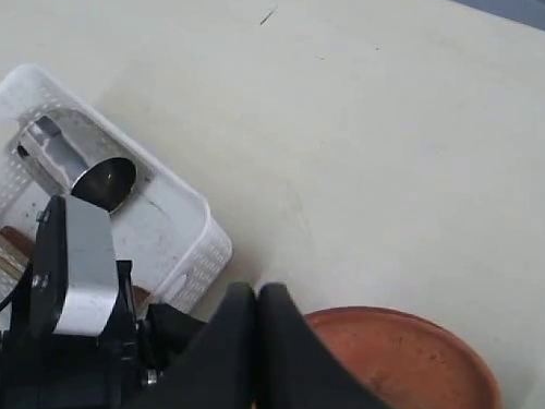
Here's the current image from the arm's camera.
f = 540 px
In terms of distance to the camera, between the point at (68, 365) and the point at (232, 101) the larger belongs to the point at (232, 101).
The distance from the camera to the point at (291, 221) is 16.4 in.
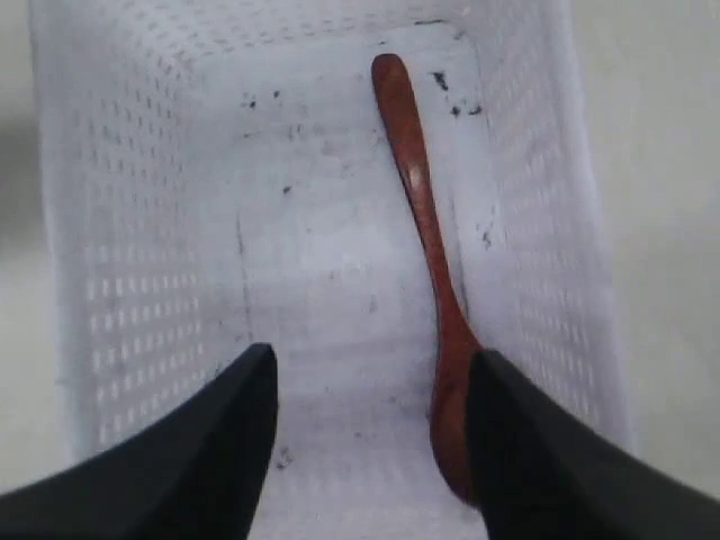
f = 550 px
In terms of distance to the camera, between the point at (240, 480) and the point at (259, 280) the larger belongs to the point at (259, 280).
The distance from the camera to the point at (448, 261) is 9.4 in.
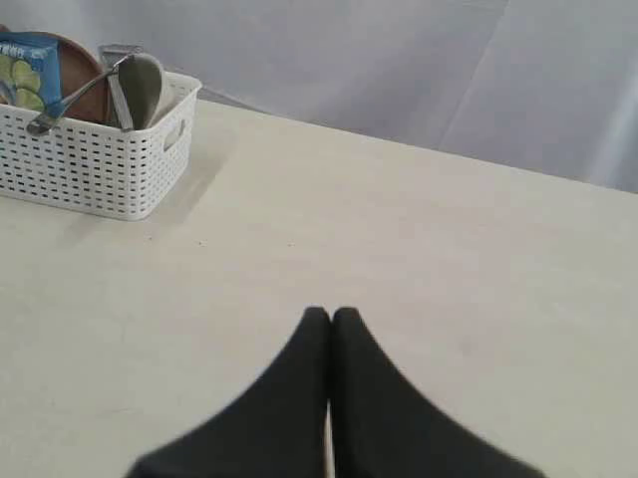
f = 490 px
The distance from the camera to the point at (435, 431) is 2.6 in.
